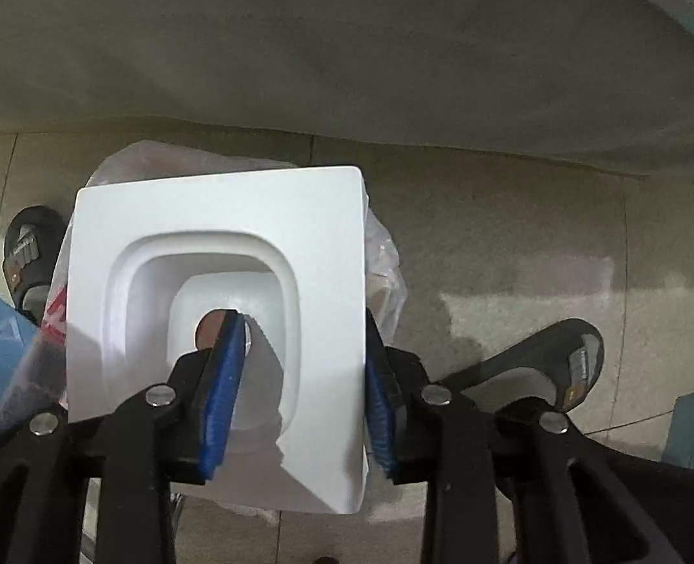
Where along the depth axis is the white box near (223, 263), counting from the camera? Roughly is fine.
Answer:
Roughly 11 cm.
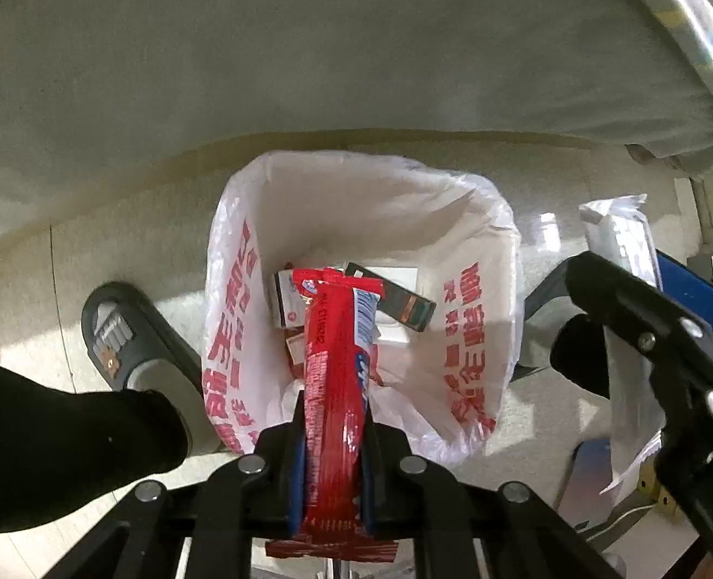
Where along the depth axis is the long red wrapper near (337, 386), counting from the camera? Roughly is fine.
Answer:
Roughly 10 cm.
